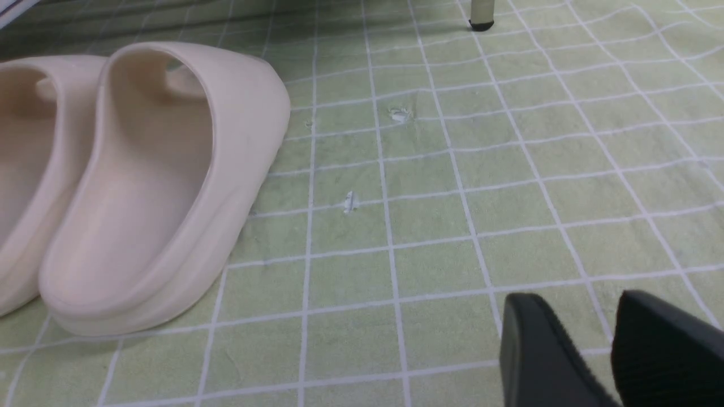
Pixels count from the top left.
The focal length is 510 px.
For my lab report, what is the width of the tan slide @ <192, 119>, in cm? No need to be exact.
About 10 centimetres across.
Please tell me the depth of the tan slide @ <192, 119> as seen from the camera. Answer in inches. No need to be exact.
I'd estimate 15 inches.
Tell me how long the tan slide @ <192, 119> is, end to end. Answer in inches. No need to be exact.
Probably 7 inches.
